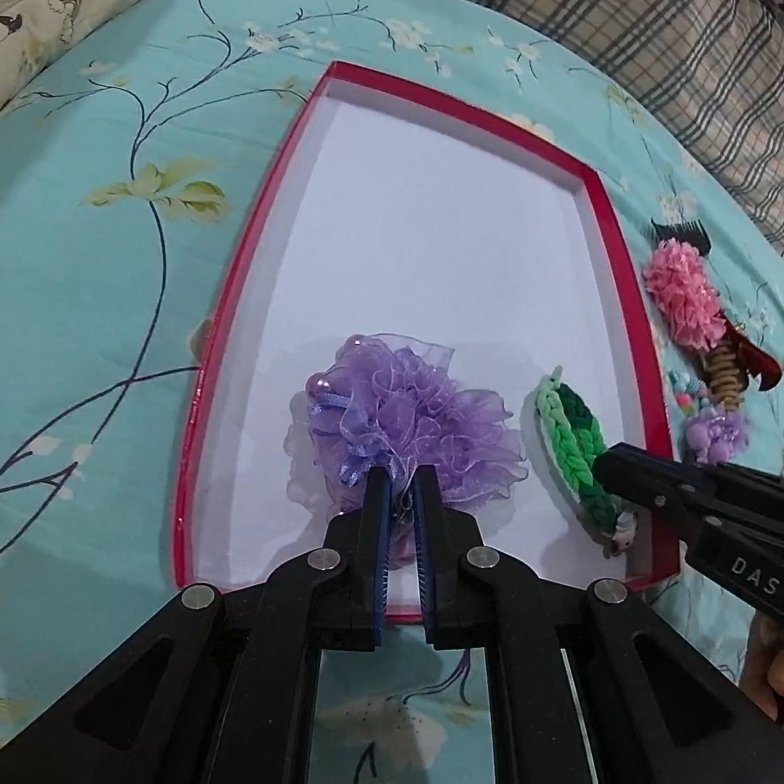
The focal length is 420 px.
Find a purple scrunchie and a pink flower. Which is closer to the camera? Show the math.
Purple scrunchie: at (387, 406), depth ≈ 13.8 cm
Pink flower: at (680, 289), depth ≈ 25.8 cm
Comparison: 13.8 < 25.8
Closer to the camera: purple scrunchie
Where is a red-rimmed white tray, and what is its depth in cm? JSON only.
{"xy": [406, 211], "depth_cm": 21.6}
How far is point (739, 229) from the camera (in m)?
0.416
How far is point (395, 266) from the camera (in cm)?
19.9
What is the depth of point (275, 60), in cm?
23.5
